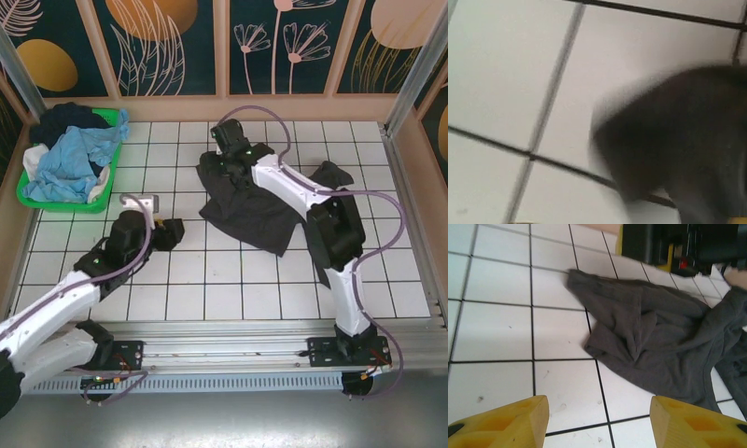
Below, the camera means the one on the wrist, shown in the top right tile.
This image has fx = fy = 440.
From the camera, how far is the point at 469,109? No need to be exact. 29 centimeters.
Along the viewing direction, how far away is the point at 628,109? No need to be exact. 24 centimeters.
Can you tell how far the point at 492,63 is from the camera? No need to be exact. 29 centimeters.
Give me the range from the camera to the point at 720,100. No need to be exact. 22 centimeters.
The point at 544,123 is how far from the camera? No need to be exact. 26 centimeters.
